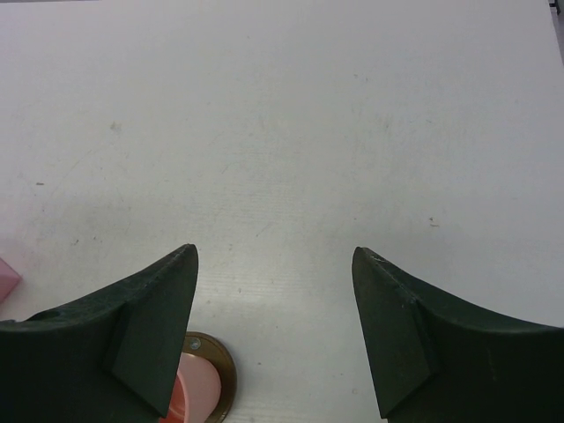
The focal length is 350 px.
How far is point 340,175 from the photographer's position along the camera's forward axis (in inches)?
17.22

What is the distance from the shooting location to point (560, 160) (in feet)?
1.359

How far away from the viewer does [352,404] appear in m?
0.349

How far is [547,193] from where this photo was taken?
402mm

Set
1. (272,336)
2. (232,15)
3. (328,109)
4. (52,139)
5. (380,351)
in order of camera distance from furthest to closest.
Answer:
(232,15) → (52,139) → (328,109) → (272,336) → (380,351)

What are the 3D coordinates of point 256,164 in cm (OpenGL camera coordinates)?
(-3.0, 6.0, -45.5)

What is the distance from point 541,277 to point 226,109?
0.435 meters

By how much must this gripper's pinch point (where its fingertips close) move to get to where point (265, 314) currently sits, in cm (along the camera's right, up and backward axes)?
(-1.3, -9.7, -23.9)

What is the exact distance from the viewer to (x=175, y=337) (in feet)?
0.391

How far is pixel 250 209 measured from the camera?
434 millimetres

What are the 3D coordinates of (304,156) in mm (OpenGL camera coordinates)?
(32, 70, -452)

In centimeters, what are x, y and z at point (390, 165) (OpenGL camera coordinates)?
(13.9, 5.7, -43.5)

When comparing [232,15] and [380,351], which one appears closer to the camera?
[380,351]

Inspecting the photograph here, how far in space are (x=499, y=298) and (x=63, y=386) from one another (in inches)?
16.43

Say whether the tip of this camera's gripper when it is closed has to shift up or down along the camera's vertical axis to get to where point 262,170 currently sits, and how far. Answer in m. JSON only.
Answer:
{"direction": "up", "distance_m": 0.070}

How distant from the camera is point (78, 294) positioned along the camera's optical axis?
0.419 metres

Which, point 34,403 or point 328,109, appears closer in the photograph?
point 34,403

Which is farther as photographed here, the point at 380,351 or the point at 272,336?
the point at 272,336

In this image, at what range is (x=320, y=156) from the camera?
0.450 metres

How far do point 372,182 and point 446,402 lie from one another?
1.229 feet

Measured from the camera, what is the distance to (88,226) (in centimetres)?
45.0

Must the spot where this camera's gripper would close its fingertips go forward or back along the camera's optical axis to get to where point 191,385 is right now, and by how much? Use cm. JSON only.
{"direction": "forward", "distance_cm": 9.1}

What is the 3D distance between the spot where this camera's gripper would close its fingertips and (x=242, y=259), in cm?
27.0

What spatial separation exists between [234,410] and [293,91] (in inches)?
15.93

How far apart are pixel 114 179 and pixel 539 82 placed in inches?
23.03

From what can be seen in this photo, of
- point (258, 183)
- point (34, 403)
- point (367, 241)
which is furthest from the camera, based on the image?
point (258, 183)

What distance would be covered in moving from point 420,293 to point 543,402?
0.142 feet
